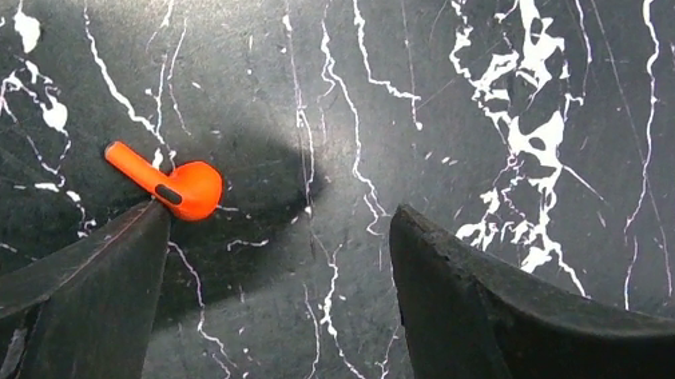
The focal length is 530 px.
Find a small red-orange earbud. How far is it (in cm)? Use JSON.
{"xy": [189, 191], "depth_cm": 14.5}
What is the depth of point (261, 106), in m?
0.156
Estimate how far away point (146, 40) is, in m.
0.140
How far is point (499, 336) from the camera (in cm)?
7.4
